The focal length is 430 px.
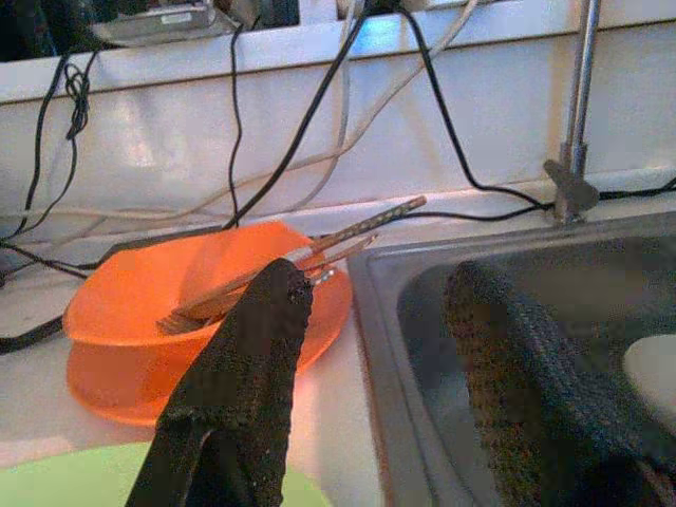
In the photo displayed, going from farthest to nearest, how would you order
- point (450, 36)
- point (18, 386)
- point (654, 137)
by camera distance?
point (654, 137) > point (450, 36) > point (18, 386)

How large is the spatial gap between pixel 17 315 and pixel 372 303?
359 mm

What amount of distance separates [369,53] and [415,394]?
0.349 m

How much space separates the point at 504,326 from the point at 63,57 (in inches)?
20.18

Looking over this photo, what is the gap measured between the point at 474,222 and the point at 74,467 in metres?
0.449

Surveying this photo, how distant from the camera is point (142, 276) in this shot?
36.8 cm

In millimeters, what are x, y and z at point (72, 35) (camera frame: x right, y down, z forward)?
(-264, -220, 415)

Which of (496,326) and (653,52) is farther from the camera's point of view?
(653,52)

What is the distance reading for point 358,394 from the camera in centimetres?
27.8

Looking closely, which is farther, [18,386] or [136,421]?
[18,386]

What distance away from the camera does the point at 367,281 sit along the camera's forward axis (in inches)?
16.59

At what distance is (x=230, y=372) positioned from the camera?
0.217ft

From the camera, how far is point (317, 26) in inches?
17.09

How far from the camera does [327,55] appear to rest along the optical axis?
444 mm

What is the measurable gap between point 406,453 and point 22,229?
1.680 feet

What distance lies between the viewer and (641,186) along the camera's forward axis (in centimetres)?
54.0

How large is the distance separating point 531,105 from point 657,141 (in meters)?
0.177

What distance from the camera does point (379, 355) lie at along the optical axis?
0.311m

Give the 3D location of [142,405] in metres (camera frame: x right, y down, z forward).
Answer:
(-0.128, 0.093, 0.273)

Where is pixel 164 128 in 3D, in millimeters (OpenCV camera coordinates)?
(-200, -147, 479)

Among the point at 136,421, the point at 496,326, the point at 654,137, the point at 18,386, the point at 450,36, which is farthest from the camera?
the point at 654,137

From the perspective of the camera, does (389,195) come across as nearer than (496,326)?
No

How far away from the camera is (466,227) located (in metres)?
0.514
